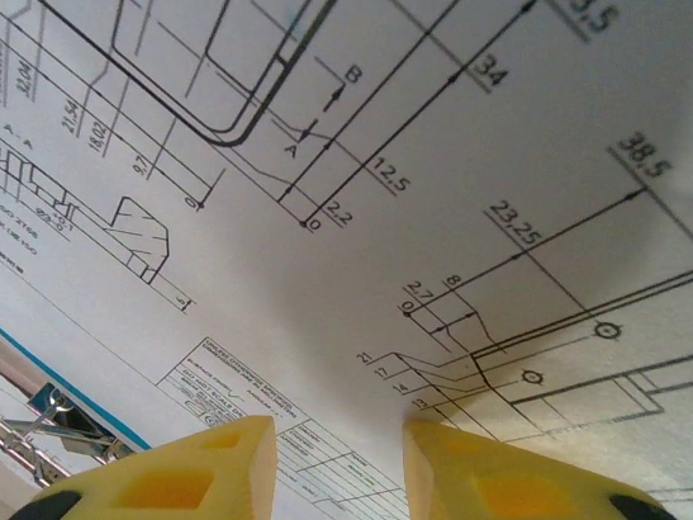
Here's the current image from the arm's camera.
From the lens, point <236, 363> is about 102 mm away.
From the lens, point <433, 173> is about 55 mm away.
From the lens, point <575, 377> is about 67 mm away.
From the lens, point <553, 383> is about 70 mm away.
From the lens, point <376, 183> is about 59 mm away.
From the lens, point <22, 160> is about 86 mm away.
